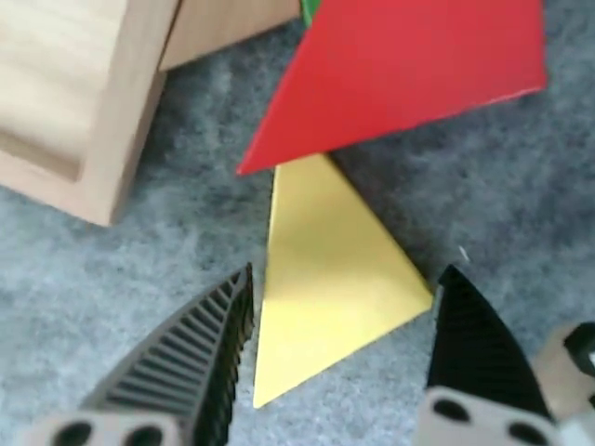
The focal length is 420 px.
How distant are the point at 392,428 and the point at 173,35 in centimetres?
13.2

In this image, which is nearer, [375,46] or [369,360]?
[375,46]

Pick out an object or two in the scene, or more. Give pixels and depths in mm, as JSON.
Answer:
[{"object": "yellow triangle", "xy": [311, 252], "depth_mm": 112}]

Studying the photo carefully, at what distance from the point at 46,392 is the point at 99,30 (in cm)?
11.8

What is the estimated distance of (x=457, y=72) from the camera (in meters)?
0.087

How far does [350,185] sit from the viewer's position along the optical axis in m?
0.105

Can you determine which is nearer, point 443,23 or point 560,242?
point 443,23

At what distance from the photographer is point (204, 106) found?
0.099m

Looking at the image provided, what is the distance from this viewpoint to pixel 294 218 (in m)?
0.108

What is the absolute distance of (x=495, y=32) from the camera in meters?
0.084

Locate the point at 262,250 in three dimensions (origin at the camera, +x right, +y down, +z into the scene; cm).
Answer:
(-0.7, 0.9, 11.4)

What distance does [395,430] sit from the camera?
0.140m

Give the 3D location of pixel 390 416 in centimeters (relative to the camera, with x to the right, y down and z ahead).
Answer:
(3.3, 6.4, 13.8)

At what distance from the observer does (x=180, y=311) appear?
0.100 metres

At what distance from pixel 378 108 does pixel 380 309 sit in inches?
2.22

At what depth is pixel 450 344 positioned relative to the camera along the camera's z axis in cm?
9.0

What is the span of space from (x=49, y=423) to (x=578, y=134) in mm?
126
